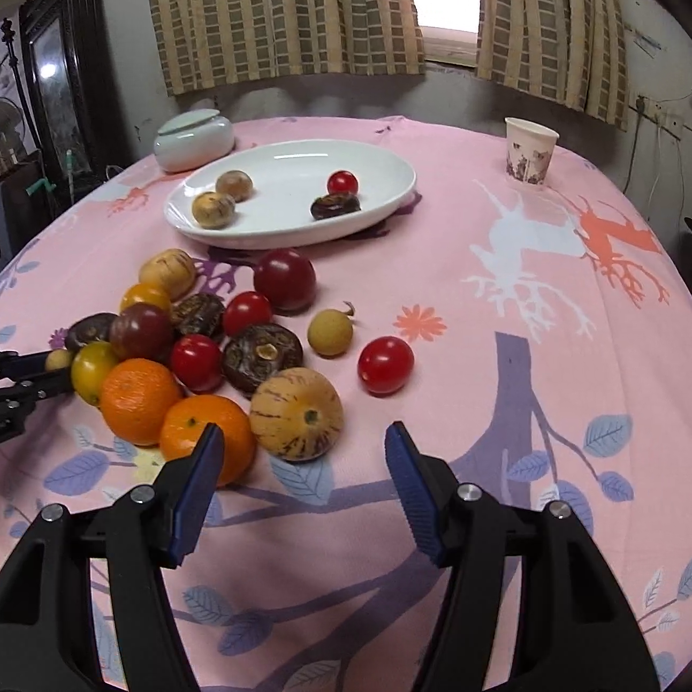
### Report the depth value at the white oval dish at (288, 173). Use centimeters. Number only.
36.2

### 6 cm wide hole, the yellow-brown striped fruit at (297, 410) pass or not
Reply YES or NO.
YES.

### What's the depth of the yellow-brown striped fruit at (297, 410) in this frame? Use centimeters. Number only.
13.4

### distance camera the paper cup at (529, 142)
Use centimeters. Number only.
26.2

